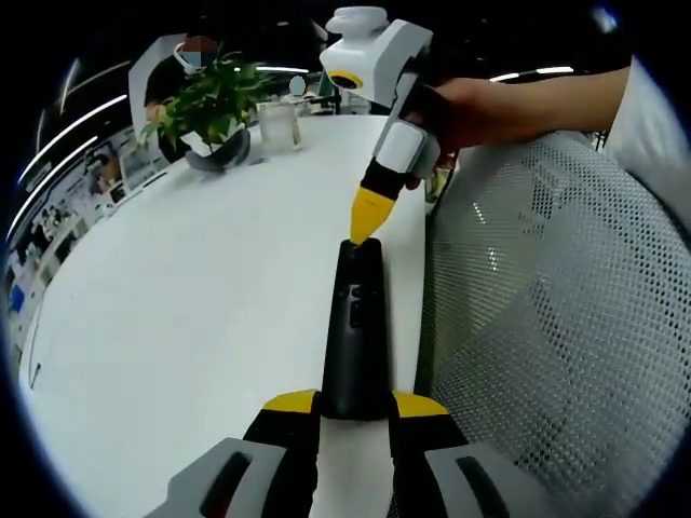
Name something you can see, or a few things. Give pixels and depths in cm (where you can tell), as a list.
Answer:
- potted green plant (211,119): 37.6 cm
- white mesh chair (551,324)
- long black remote (354,324): 14.1 cm
- clear container (280,124)

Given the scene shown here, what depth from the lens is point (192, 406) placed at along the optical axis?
0.11 meters

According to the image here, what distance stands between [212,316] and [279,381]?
0.291 ft

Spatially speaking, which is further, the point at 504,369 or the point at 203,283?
the point at 203,283

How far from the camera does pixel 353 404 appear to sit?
10.9cm

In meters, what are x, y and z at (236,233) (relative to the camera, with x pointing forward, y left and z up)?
(0.251, 0.149, 0.054)

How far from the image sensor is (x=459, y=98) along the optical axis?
0.10m

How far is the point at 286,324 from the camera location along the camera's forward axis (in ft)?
0.54

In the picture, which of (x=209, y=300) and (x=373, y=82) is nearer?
(x=373, y=82)

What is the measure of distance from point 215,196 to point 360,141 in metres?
0.41

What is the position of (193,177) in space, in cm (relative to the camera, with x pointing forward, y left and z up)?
(45.6, 44.2, 27.1)

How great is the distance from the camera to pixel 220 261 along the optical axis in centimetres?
21.6

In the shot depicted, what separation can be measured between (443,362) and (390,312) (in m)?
0.06

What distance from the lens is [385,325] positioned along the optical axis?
0.500 feet

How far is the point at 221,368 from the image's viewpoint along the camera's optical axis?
137 millimetres

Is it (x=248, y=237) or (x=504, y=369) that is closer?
(x=504, y=369)

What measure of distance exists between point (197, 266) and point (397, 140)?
23.7cm

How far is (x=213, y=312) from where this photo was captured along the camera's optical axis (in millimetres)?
171
